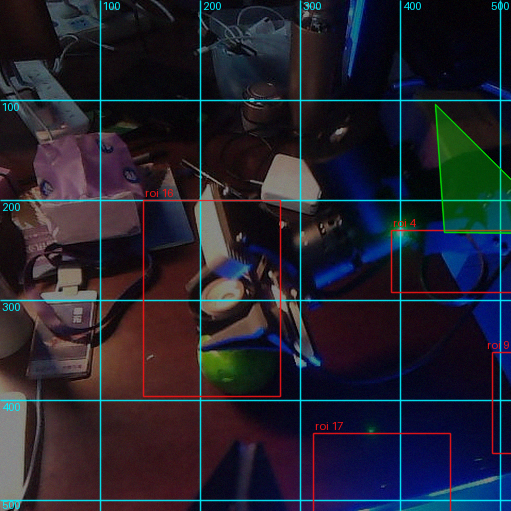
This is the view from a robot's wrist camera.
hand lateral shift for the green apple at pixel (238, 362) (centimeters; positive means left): 4.5
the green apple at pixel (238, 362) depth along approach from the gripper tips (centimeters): 28.7
